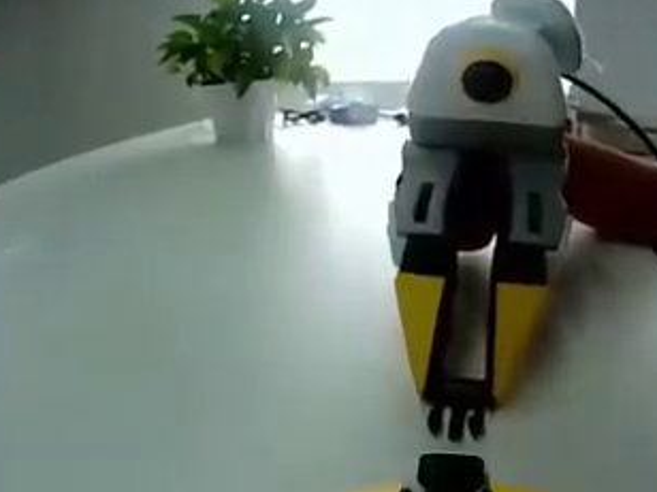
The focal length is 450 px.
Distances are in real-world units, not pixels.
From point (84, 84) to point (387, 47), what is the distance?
6.011 ft

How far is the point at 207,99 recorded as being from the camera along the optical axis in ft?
2.901

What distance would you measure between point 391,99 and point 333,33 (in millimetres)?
697

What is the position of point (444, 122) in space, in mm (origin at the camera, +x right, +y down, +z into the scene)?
(51, -57, 197)

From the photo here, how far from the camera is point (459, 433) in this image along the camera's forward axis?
144 millimetres

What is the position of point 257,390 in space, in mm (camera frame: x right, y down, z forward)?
(-31, 58, 177)

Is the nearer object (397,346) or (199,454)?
(199,454)

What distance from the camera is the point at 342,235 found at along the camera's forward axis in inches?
13.64

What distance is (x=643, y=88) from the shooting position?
1.825 meters

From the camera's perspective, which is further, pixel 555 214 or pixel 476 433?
pixel 555 214

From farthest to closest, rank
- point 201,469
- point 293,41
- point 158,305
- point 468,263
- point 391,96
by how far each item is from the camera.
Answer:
point 391,96
point 293,41
point 468,263
point 158,305
point 201,469

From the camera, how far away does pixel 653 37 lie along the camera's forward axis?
172.5 cm

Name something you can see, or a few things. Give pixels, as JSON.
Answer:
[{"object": "white worktop", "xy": [52, 427]}]

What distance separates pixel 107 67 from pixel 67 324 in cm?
265.4

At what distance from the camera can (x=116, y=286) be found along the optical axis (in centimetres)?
28.2

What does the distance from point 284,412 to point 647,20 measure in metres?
2.567

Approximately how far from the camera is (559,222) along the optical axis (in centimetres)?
18.0

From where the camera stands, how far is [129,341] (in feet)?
0.710
